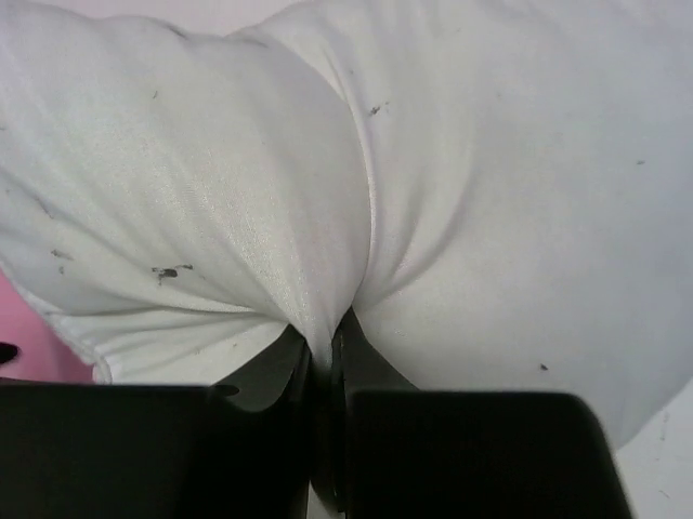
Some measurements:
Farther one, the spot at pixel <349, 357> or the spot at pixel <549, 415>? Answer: the spot at pixel <349, 357>
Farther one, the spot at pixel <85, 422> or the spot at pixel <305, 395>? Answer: the spot at pixel <305, 395>
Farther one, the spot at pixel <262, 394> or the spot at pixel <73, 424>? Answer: the spot at pixel <262, 394>
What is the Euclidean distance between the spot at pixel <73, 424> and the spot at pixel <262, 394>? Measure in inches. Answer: about 1.7 inches
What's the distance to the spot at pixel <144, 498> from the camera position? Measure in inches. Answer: about 1.1 inches
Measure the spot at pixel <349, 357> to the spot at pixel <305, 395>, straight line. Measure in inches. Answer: about 0.6 inches
